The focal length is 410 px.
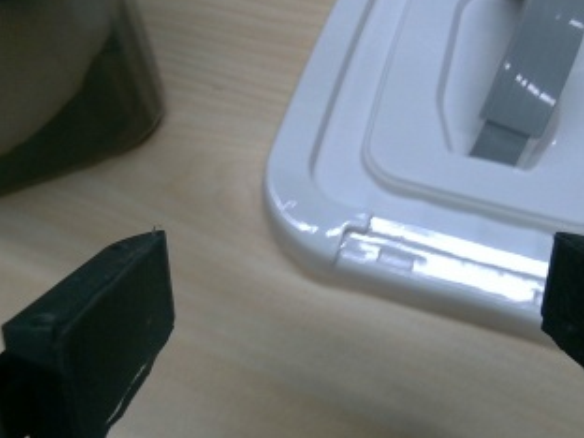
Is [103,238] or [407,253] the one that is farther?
[103,238]

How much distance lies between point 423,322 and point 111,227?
0.407 ft

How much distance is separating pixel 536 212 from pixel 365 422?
0.321 feet

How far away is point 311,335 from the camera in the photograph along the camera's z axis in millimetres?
139

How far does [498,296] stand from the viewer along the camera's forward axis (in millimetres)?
134

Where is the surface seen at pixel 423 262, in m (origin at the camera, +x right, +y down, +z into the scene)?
(0.047, 0.016, 0.141)

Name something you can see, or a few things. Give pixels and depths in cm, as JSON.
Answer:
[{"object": "bin wall", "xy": [38, 115], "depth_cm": 16.2}, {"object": "lid", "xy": [410, 154], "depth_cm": 16.2}]

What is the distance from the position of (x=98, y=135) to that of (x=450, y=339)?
16.1 cm

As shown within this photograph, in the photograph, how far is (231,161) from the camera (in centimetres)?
17.6

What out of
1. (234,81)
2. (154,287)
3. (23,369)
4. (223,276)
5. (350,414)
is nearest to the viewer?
(23,369)

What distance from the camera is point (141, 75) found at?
18.3cm

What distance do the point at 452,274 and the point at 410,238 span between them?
0.062ft

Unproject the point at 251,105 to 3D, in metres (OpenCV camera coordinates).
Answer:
(-0.018, -0.053, 0.191)

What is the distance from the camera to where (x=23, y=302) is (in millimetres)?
152

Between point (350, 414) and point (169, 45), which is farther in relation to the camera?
point (169, 45)

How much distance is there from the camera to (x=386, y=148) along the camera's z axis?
0.165m

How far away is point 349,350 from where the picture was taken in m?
0.136

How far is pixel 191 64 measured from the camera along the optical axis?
207 millimetres
